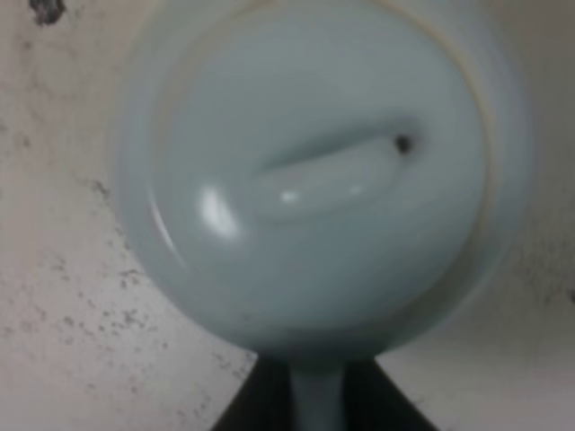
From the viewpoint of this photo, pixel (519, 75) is 141 millimetres away.
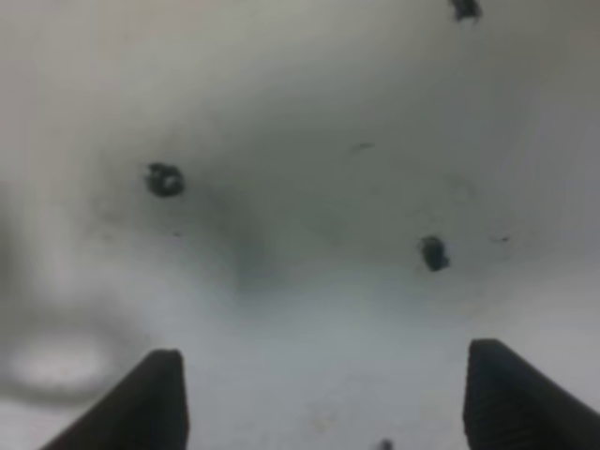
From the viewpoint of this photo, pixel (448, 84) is 155 millimetres away.
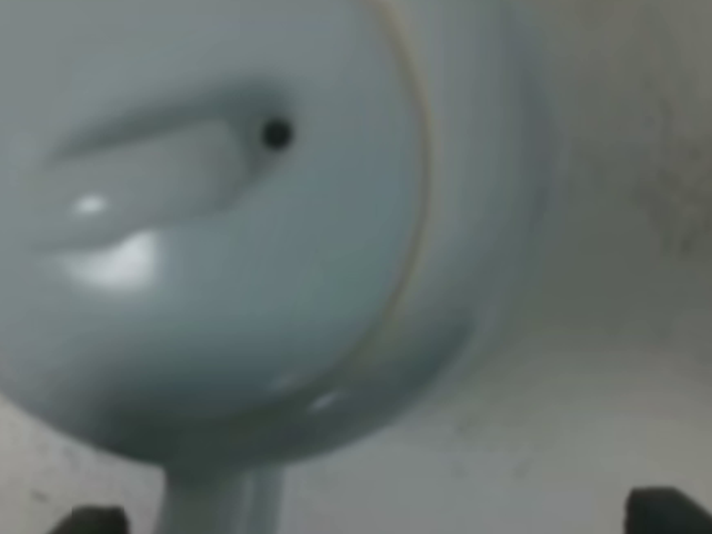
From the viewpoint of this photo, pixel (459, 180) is 157 millimetres away.
